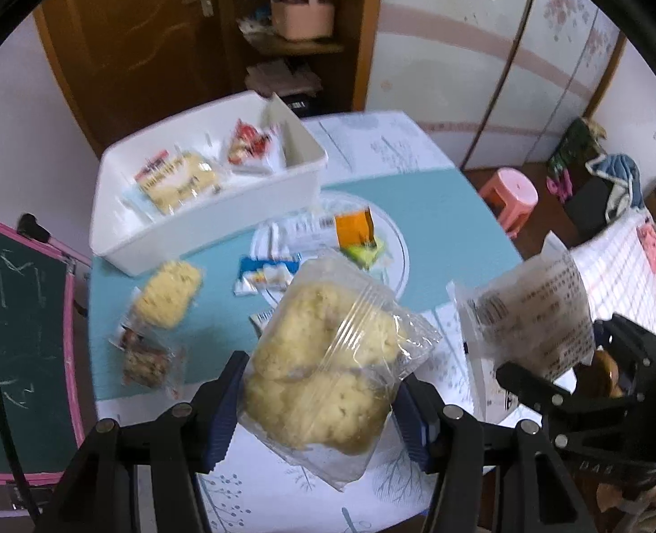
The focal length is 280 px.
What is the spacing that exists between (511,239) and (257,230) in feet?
4.703

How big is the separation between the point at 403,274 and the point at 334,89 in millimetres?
922

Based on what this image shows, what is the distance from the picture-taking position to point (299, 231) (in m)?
0.338

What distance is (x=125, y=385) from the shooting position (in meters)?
0.247

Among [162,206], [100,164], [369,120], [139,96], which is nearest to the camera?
[162,206]

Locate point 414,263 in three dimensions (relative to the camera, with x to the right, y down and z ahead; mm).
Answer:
(114, -5, 353)

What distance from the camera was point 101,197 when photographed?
291 mm

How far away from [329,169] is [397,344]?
380 mm

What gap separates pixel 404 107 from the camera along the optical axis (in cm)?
97.2

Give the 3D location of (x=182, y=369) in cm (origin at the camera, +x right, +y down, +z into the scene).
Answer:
(-16.3, 11.4, 26.5)

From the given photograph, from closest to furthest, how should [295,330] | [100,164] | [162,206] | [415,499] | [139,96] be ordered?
[295,330] < [415,499] < [162,206] < [139,96] < [100,164]

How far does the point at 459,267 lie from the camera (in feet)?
1.167

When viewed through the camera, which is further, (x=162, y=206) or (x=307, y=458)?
(x=162, y=206)

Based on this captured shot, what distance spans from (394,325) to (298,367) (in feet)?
0.130

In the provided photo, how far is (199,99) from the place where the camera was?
45.38 inches

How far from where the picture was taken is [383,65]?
77.1 centimetres

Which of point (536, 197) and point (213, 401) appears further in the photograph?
point (536, 197)

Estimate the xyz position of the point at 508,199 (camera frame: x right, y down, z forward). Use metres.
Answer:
(0.810, -0.314, 1.027)

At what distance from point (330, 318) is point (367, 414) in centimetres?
3.8

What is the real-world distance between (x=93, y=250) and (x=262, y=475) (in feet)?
1.035

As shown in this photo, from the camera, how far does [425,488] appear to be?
0.217 meters

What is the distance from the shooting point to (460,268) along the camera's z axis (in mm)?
355

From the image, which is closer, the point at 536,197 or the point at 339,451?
the point at 339,451
